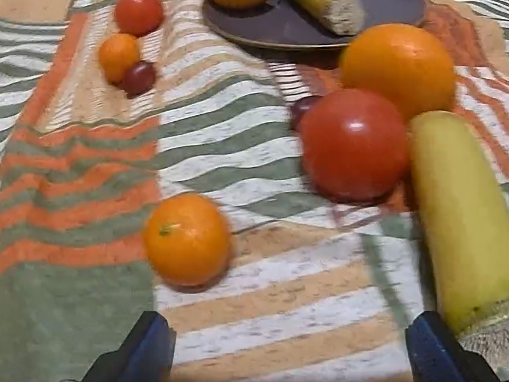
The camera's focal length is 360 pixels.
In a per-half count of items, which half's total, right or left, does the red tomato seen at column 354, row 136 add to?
right
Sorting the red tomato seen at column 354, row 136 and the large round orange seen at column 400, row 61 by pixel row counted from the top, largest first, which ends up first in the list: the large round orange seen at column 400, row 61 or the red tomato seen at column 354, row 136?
the red tomato
